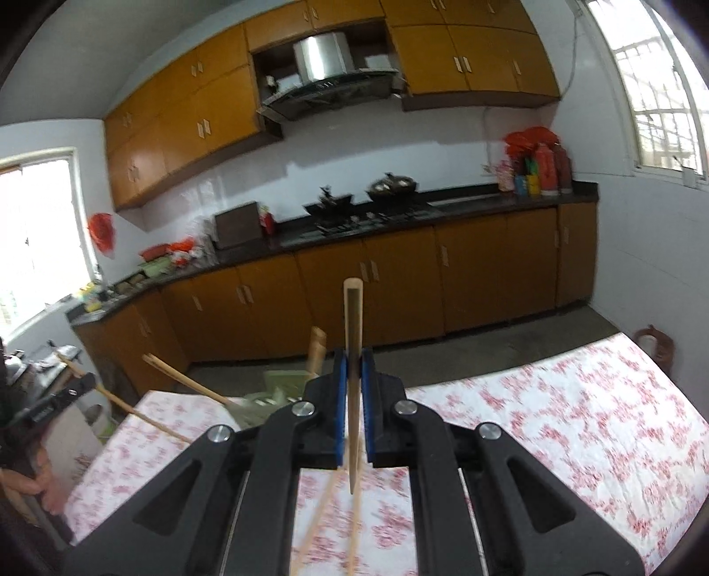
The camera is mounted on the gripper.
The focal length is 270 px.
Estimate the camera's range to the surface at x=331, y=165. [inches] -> 69
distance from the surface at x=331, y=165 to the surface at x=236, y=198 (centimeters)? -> 78
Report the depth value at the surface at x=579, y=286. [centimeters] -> 133
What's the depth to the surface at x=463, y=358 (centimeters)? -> 139
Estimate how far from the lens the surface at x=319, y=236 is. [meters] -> 1.44
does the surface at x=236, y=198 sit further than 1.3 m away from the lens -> yes
